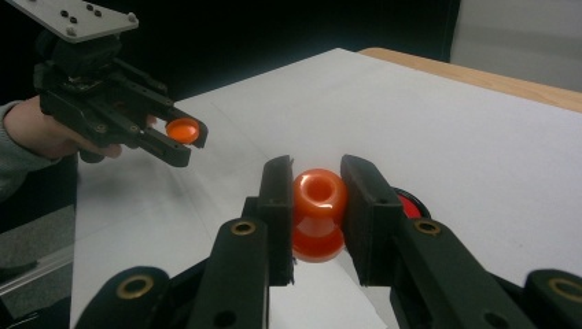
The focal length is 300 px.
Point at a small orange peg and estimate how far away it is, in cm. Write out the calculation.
Pixel: (183, 129)
Edge pixels: (166, 130), (198, 130)
Size in the image = 198 - 166 = 32 px
True size: about 2.6 cm
Distance from the camera = focal length * true size / size in the image = 300 * 2.6 / 32 = 24.4 cm
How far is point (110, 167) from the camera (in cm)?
36.6
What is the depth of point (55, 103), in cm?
22.7
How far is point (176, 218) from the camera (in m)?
0.279
